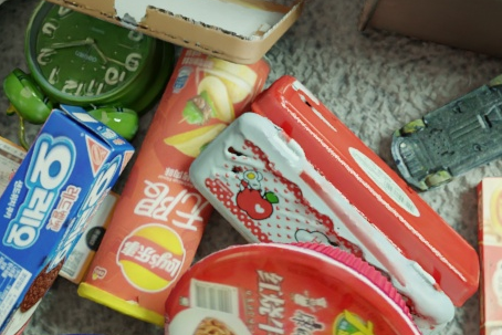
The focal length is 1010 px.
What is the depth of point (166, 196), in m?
0.72
